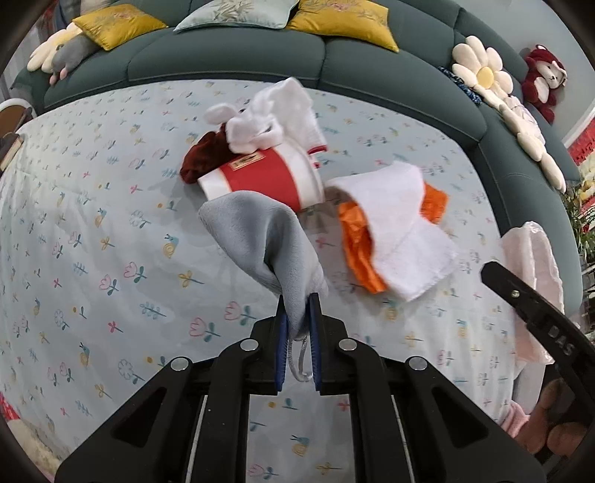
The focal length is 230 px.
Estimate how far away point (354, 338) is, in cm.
16.5
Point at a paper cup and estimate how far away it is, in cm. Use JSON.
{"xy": [282, 171], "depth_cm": 17.4}
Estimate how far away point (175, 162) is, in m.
0.207
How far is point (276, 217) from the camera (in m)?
0.104
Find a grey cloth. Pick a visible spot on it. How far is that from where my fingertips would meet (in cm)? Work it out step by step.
Where the fingertips would meet: pixel (297, 301), depth ≈ 13.1 cm
Grey cloth: pixel (257, 230), depth ≈ 10.2 cm
Forward = object depth - fingertip depth = 10.2 - 13.1 = -2.9 cm
Right of the fingertips ≈ -1.8 cm
Down from the fingertips ≈ -4.0 cm
Total distance = √(forward² + right² + down²) = √((-2.9)² + (-1.8)² + (-4.0)²) = 5.3 cm
